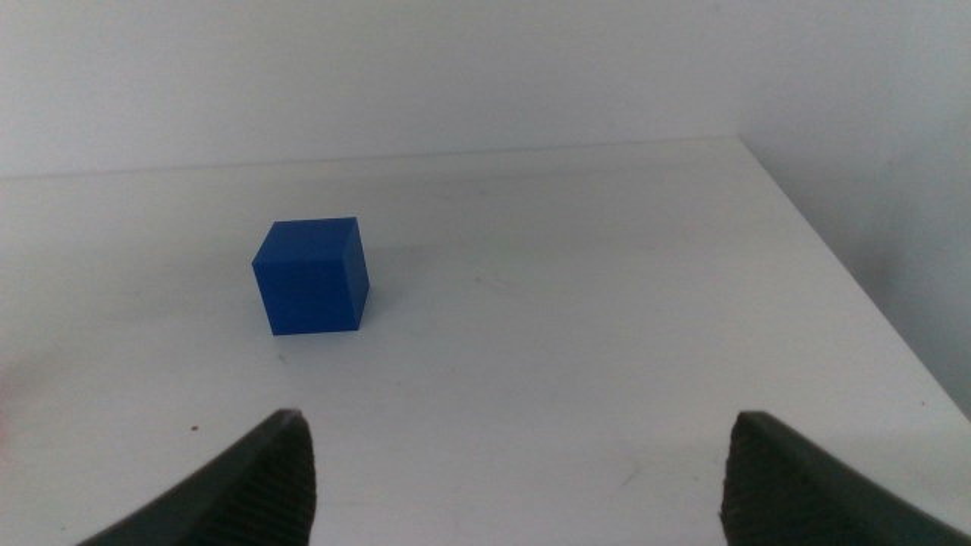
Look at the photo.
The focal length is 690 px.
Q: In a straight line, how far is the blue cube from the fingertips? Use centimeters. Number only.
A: 28.6
